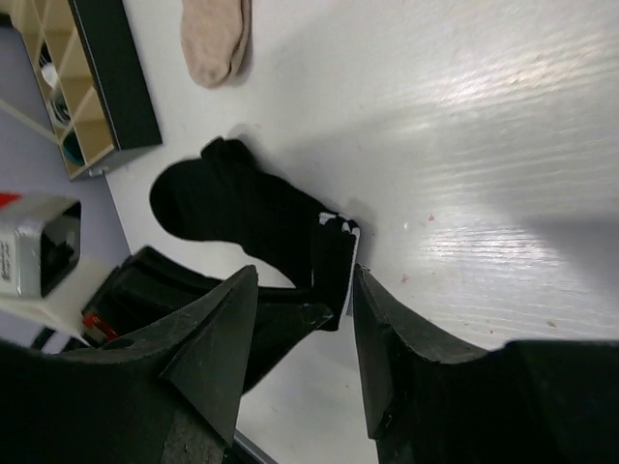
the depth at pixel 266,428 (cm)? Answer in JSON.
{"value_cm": 42.6}

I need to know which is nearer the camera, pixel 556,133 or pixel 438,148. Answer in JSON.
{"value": "pixel 556,133"}

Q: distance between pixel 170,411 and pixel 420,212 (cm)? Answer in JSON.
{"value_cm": 15.0}

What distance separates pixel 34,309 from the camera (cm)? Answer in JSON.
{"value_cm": 18.0}

